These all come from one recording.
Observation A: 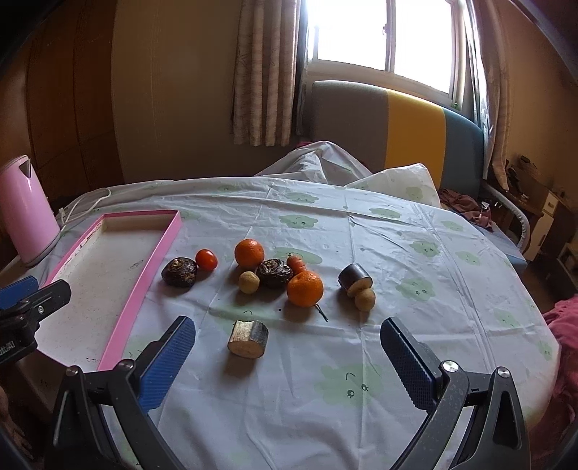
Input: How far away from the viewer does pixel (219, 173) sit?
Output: approximately 133.4 centimeters
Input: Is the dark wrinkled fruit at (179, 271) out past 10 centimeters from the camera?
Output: yes
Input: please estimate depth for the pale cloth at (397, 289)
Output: approximately 26.7 centimeters
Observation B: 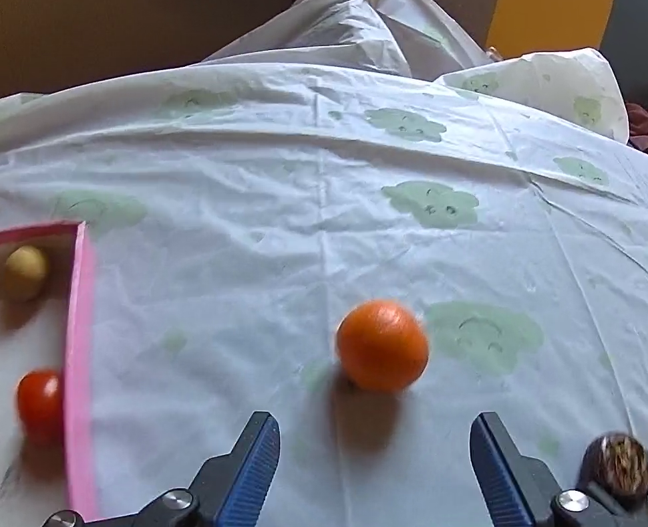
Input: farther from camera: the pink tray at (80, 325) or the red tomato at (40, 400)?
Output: the pink tray
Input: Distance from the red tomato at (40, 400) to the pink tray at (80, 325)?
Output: approximately 3.8 centimeters
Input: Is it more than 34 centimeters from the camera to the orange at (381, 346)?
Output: no
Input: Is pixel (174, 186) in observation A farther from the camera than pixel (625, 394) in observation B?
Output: yes
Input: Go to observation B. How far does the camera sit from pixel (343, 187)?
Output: approximately 25.4 centimeters
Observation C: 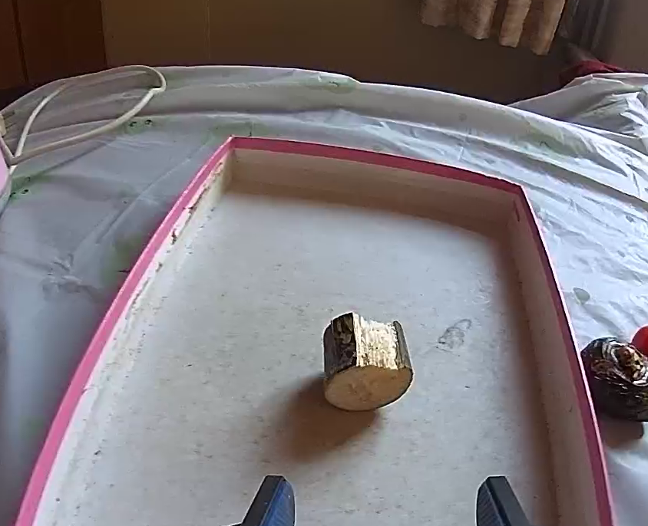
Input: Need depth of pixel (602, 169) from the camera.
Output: approximately 37.8 centimeters
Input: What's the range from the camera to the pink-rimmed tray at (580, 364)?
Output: approximately 16.6 centimeters
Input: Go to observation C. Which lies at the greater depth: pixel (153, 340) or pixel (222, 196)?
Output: pixel (222, 196)
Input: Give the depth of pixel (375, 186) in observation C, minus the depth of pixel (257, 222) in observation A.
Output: -8.9 centimeters
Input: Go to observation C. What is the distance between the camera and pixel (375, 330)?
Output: approximately 17.0 centimeters
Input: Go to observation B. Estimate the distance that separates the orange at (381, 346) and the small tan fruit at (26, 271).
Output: approximately 17.0 centimeters
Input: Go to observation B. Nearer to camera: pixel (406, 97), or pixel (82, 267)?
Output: pixel (82, 267)
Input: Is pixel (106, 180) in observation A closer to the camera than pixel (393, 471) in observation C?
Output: no
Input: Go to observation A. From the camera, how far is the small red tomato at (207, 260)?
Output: approximately 26.8 centimeters
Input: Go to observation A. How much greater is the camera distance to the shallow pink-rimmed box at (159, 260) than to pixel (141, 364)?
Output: approximately 21.3 centimeters
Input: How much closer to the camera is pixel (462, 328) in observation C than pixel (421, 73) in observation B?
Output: 40.7 centimeters
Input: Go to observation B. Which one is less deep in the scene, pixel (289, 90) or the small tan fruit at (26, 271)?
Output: the small tan fruit at (26, 271)
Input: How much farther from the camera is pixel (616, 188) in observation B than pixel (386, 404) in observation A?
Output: 17.4 centimeters
